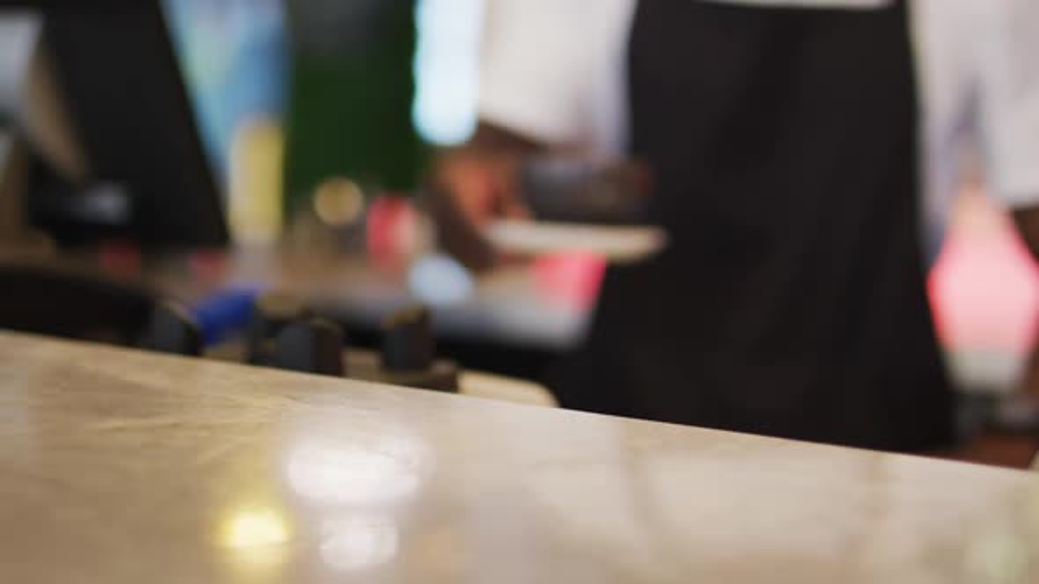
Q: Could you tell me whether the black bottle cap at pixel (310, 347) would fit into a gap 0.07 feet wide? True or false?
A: false
